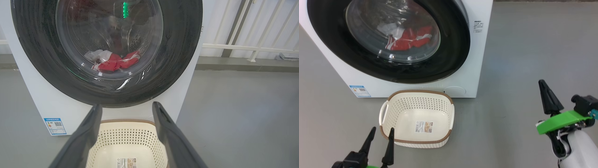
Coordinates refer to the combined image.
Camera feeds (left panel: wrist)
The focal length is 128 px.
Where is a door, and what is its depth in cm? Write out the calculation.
Location: (41, 58)
Edge pixels: (23, 50), (194, 50)
Apparent size = 194 − 23 = 171 px
True size ≈ 47.1 cm
Depth = focal length × true size / apparent size = 128 × 47.1 / 171 = 35.3 cm
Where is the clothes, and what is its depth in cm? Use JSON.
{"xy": [114, 62], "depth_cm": 48.1}
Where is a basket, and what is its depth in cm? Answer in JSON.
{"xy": [125, 138], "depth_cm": 55.4}
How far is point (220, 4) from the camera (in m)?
1.108
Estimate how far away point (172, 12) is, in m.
0.317
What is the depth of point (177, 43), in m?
0.353
